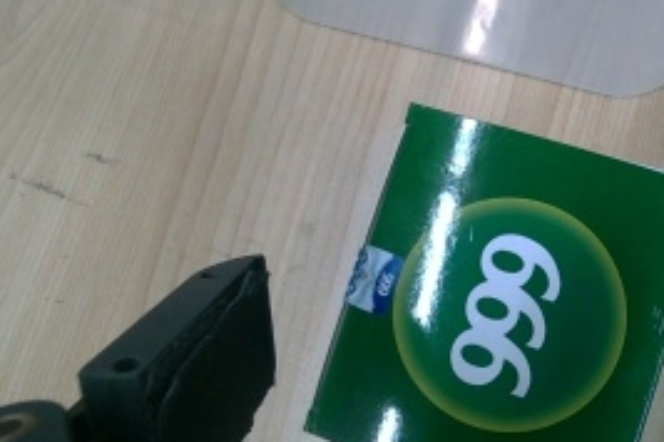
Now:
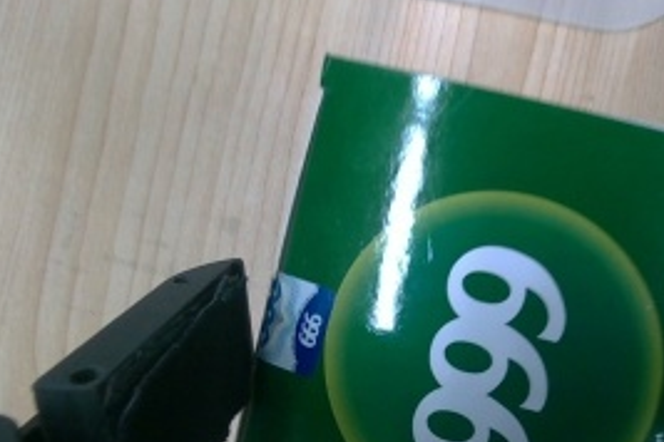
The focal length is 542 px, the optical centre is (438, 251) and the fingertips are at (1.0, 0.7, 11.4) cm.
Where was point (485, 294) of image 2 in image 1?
[506, 266]
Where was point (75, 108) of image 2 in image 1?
[196, 132]
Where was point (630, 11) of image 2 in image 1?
[633, 82]
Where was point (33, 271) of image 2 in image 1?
[149, 256]
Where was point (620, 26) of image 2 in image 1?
[625, 93]
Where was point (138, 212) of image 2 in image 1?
[235, 215]
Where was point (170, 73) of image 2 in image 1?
[272, 109]
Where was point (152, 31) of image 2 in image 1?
[261, 77]
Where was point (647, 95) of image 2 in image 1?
[644, 148]
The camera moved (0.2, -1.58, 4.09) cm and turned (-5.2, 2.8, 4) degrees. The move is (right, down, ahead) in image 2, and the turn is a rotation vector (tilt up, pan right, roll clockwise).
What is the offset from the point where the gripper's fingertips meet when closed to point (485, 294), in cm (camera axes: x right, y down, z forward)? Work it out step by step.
In image 1: (506, 266)
Lens distortion: small
Without the rotation = (506, 266) rotated by (5.2, -2.8, -4) degrees = (479, 213)
Shift in y = 213 − 294 = -81 px
Pixels from centre = 213 − 251 = -38 px
Depth = (focal length × move down − pixels from centre × move ahead) / shift = (542 × (-1.58) − (-38) × 4.09) / (-81) = (-856.36 − (-155.42)) / (-81) = -700.94 / (-81) = 8.7 cm
Right of the camera = (x − centre x) × depth / focal length = (485 − 438) × 8.7 / 542 = 0.8 cm
Down from the camera = (y − centre y) × depth / focal length = (294 − 251) × 8.7 / 542 = 0.7 cm
From the fingertips = (right, down, depth) − fingertips = (0.8, 0.7, 8.7) − (1.0, 0.7, 11.4) = (-0.2, 0.0, -2.7) cm
If I closed now, would that point be between the fingertips? maybe
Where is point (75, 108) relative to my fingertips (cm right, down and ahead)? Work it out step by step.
In image 1: (196, 132)
Lens distortion: small
Without the rotation = (196, 132) rotated by (5.2, -2.8, -4) degrees = (147, 95)
Shift in x = 147 − 75 = 72 px
Pixels from centre = 147 − 438 = -291 px
Depth = (focal length × move right − pixels from centre × move ahead) / shift = (542 × 0.2 − (-291) × 4.09) / 72 = (108.4 − (-1190.19)) / 72 = 1298.59 / 72 = 18.0 cm
Right of the camera = (x − centre x) × depth / focal length = (75 − 438) × 18.0 / 542 = -12.1 cm
Down from the camera = (y − centre y) × depth / focal length = (108 − 251) × 18.0 / 542 = -4.7 cm
From the fingertips = (right, down, depth) − fingertips = (-12.1, -4.7, 18.0) − (1.0, 0.7, 11.4) = (-13.1, -5.4, 6.6) cm
If I closed now, would that point be between the fingertips? no
